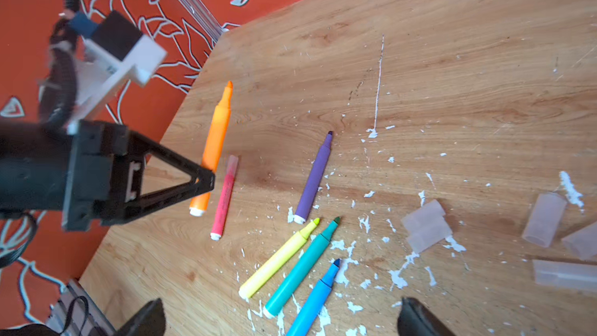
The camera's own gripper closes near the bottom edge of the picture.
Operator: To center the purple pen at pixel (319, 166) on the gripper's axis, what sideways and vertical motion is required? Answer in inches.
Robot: right 1.7 in, down 2.8 in
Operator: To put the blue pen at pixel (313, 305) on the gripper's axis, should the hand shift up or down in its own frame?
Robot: down
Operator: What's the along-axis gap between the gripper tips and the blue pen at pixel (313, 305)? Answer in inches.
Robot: approximately 4.4 in
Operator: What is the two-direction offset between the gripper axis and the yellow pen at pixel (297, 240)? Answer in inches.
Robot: right 0.6 in, down 4.9 in
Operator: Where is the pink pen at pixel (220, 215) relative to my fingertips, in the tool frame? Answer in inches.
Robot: left 3.8 in, down 6.3 in, forward 10.4 in
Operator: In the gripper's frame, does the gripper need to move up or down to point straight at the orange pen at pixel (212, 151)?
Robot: down
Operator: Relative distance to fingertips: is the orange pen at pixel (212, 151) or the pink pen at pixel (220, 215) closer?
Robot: the orange pen
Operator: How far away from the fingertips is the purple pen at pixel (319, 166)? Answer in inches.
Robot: approximately 10.1 in
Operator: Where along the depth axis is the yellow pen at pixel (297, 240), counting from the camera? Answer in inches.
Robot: approximately 12.1 in
